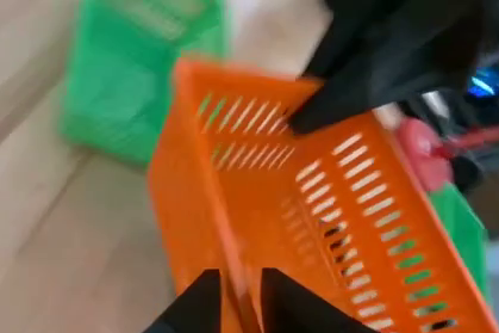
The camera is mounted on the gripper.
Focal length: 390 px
The gripper lines up with the orange basket at [304, 204] by moving to the right.
With respect to the fingertips, the green basket at [135, 34] shows up on the left side of the frame.
the depth move for the orange basket at [304, 204] to reach the green basket at [135, 34], relative to the camera, is farther
Along the image's vertical axis, the orange basket at [304, 204] is displaced from the green basket at [135, 34] in this direction: down.
